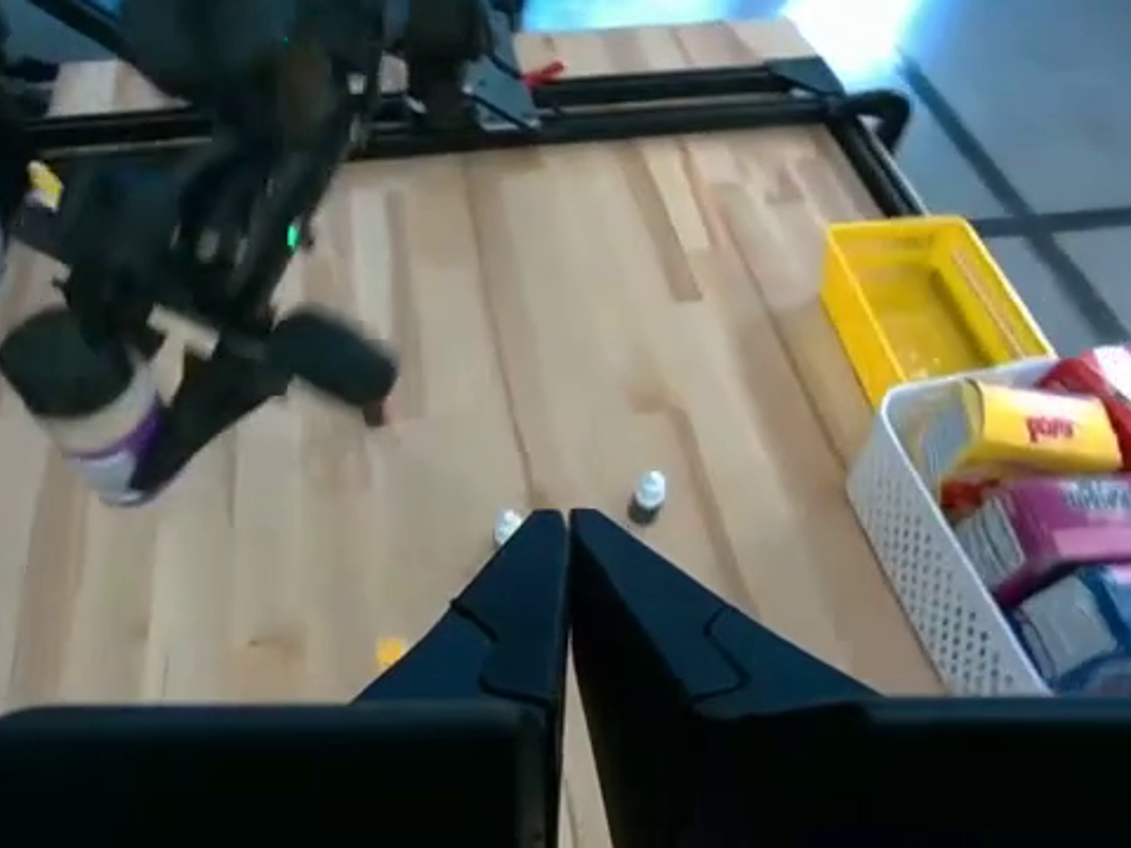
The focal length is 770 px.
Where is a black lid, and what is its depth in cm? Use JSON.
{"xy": [67, 375], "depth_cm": 29.7}
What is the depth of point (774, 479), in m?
0.51
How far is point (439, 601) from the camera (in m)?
0.46
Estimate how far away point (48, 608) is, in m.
0.45
